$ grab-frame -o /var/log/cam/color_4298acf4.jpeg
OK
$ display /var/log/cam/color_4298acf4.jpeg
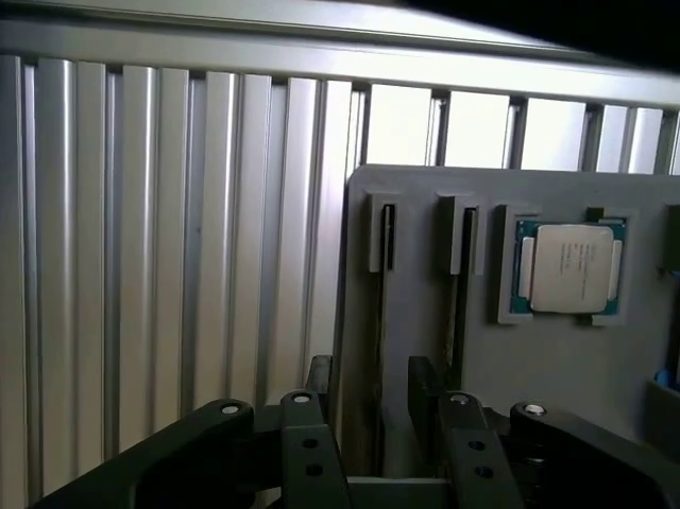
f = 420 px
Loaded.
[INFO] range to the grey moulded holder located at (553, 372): 9 in.
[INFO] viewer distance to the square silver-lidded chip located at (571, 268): 8 in.
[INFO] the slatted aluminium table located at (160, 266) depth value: 8 in.
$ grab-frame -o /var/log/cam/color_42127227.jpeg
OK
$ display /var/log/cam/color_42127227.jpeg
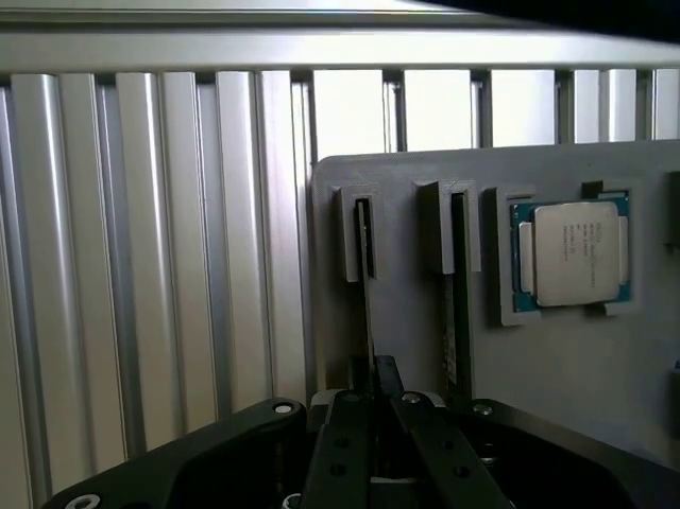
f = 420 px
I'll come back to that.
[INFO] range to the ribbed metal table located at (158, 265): 7 in.
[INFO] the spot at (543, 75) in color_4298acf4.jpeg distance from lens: 8 in.
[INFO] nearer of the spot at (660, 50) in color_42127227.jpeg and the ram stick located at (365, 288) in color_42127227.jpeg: The ram stick located at (365, 288) in color_42127227.jpeg.
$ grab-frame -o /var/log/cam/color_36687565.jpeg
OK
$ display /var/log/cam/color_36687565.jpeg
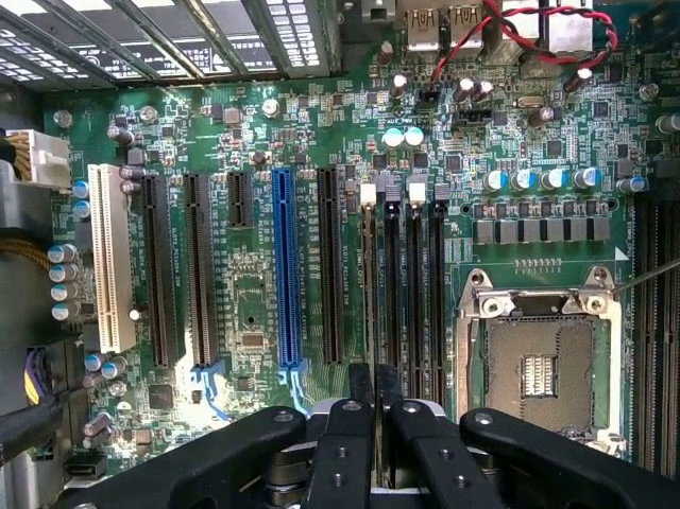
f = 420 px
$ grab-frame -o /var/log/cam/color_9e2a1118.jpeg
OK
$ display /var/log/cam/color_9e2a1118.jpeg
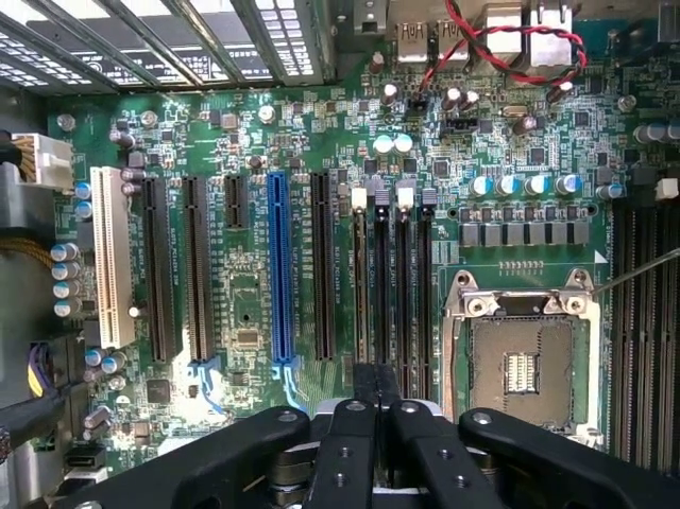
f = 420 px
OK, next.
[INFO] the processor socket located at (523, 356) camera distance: 8 in.
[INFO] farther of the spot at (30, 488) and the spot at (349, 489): The spot at (30, 488).
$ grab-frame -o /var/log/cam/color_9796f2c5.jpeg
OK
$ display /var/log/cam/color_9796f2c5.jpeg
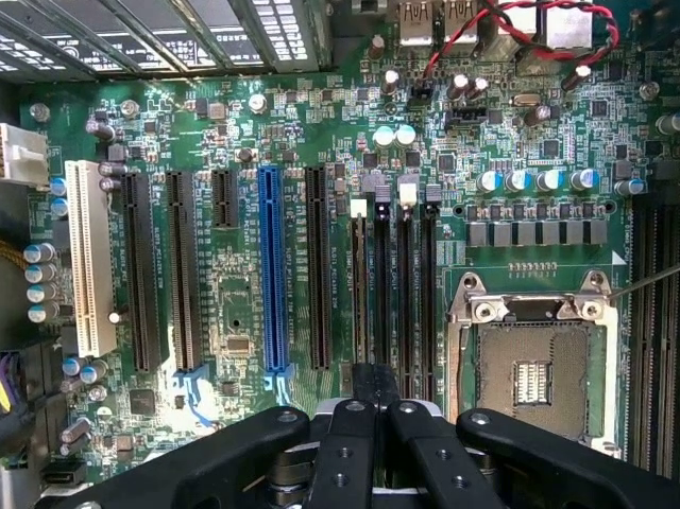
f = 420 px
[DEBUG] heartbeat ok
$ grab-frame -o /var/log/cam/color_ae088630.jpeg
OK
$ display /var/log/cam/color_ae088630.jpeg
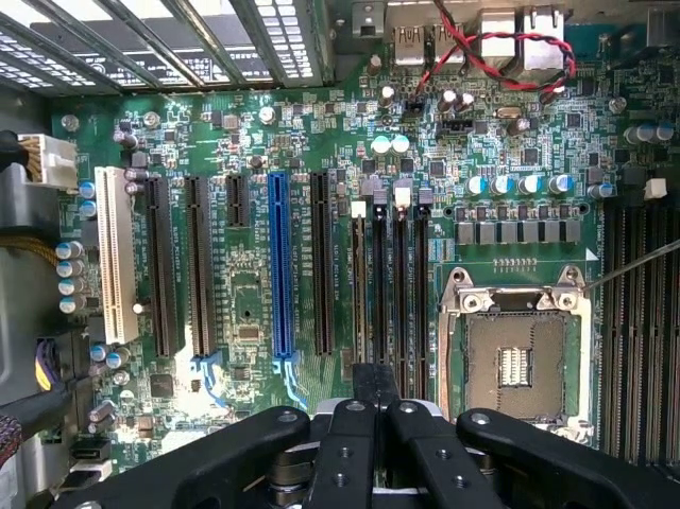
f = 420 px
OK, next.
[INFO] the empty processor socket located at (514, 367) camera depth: 8 in.
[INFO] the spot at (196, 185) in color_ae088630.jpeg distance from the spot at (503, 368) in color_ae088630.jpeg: 7 in.
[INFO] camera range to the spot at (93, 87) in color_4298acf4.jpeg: 8 in.
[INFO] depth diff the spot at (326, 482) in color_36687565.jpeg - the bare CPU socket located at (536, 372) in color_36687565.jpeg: -5 in.
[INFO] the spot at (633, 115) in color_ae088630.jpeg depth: 8 in.
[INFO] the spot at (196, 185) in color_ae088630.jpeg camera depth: 8 in.
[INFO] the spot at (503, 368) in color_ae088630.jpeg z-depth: 8 in.
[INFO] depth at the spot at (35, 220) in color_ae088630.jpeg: 8 in.
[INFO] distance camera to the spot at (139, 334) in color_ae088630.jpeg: 9 in.
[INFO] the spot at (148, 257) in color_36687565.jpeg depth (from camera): 8 in.
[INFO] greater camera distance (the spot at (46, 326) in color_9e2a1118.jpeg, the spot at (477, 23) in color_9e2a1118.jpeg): The spot at (46, 326) in color_9e2a1118.jpeg.
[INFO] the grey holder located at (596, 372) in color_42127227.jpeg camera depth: 7 in.
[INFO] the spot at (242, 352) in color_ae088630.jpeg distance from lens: 9 in.
